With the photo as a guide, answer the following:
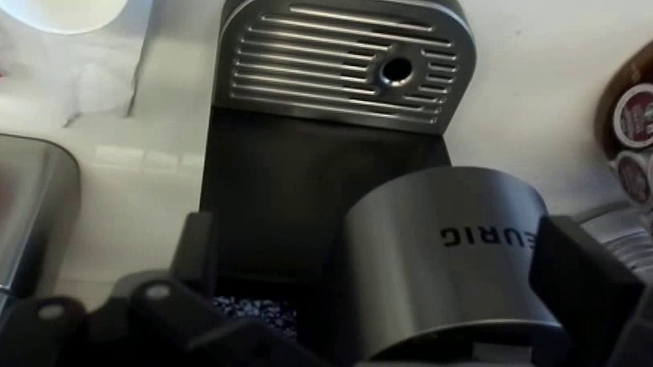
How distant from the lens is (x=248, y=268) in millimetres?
381

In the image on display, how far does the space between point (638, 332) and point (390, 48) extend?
0.374 metres

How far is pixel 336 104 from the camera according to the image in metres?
0.491

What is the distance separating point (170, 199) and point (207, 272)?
19.78 inches

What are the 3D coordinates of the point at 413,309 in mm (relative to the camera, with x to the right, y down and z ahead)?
(37, 55, 264)

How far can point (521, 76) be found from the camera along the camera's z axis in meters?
0.539

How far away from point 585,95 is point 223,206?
0.352 meters

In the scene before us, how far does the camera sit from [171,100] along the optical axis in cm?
52.0

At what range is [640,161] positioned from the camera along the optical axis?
506 mm

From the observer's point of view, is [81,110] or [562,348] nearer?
[562,348]

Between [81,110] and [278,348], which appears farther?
[81,110]

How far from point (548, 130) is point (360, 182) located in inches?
9.03

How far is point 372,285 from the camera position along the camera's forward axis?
28.8 centimetres

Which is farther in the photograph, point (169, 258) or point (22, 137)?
point (169, 258)

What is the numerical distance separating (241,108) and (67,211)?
0.213 m

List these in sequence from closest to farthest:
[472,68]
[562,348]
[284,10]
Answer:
[562,348] < [284,10] < [472,68]

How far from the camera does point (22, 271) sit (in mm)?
458

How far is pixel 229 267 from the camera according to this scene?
37.7cm

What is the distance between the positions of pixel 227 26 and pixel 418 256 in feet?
0.784

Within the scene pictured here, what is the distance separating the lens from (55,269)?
0.548 meters

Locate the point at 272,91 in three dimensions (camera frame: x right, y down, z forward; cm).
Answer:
(-4.4, -7.4, 47.6)

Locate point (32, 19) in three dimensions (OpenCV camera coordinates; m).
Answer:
(-0.172, -0.096, 0.330)

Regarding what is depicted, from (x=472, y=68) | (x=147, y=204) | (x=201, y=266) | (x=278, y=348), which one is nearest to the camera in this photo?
(x=278, y=348)
